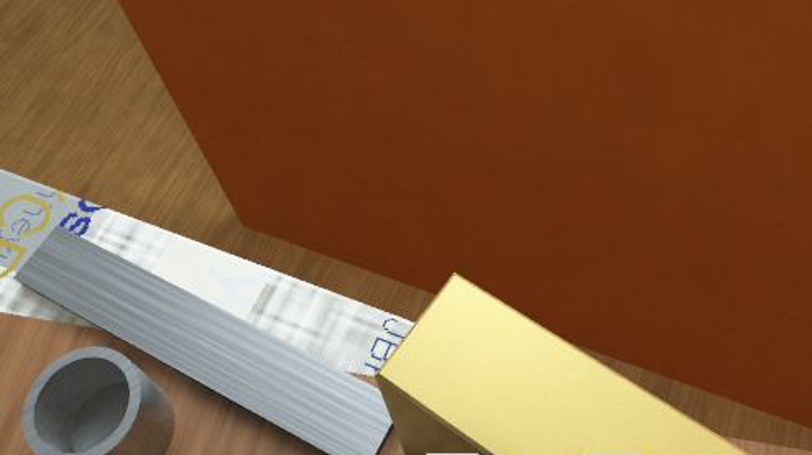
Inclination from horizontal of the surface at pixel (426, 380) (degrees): 0 deg
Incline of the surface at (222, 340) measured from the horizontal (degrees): 0 deg
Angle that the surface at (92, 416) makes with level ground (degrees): 0 deg
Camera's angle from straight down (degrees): 30 deg
